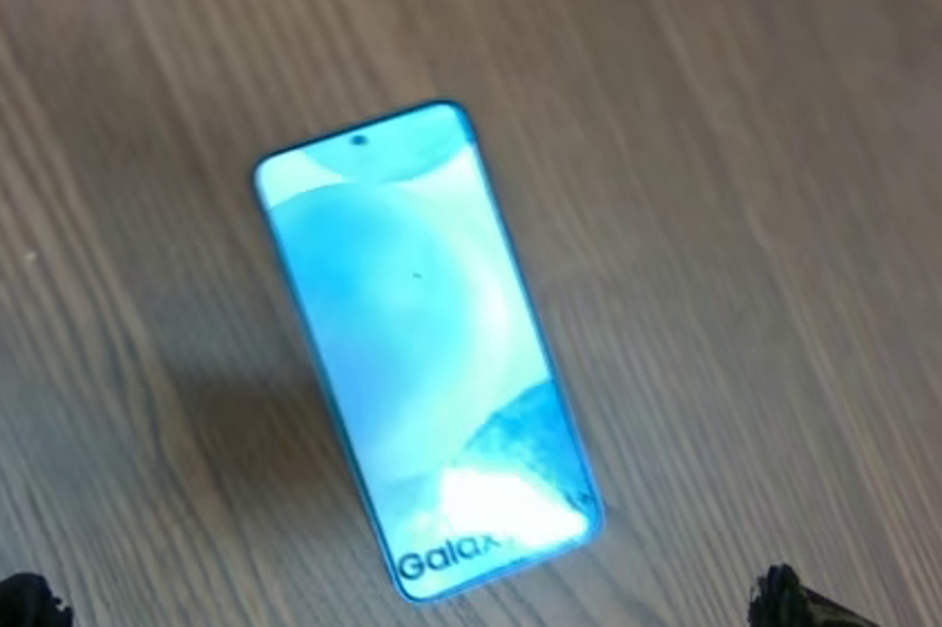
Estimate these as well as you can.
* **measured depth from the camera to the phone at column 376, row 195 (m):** 0.247
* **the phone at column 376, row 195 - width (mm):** 75
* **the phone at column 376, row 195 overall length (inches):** 6.3
